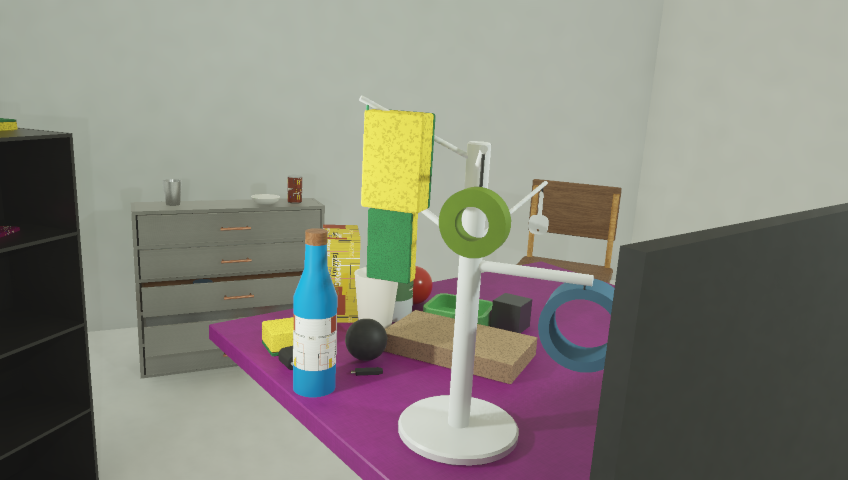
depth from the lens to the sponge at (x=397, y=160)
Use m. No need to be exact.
0.7 m
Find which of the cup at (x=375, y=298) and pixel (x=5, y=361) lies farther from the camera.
pixel (x=5, y=361)
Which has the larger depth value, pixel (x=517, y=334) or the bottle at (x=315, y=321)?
pixel (x=517, y=334)
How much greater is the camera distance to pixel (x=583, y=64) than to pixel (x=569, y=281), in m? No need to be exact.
3.3 m
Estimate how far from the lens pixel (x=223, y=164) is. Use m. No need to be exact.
3.2 m
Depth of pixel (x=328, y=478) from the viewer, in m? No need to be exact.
2.1 m
